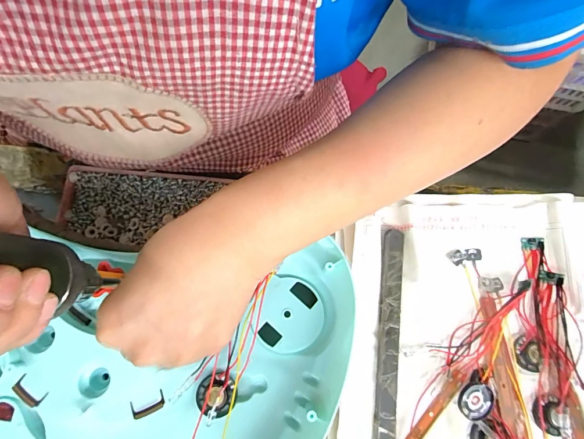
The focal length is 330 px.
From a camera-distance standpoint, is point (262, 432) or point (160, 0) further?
point (262, 432)

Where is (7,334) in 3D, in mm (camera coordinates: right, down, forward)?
(-111, 45, 129)

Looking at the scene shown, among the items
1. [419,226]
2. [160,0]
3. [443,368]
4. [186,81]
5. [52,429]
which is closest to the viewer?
[160,0]

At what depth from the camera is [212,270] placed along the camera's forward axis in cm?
16.9

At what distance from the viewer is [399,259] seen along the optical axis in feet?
0.943

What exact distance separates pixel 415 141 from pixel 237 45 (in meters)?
0.099

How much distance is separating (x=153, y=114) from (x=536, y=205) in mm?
314

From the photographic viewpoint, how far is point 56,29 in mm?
129

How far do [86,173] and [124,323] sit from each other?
0.638 feet

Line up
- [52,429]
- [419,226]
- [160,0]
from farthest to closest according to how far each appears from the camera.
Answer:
[419,226] → [52,429] → [160,0]

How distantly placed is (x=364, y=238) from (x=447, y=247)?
7.7cm

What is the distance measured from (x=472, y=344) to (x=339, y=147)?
8.17 inches

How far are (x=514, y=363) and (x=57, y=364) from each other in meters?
0.344

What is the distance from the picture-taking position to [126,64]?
0.146m

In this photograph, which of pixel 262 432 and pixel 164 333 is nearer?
pixel 164 333

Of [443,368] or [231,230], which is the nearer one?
[231,230]

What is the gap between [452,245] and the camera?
297 mm

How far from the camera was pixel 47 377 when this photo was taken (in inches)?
8.87

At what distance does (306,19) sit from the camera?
13.6cm

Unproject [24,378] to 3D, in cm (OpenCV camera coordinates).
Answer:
(-18.1, 10.7, 22.4)

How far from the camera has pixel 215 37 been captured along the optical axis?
136mm

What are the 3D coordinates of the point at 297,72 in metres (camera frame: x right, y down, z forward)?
(0.003, -0.072, 0.163)

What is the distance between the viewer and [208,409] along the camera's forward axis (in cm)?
22.3
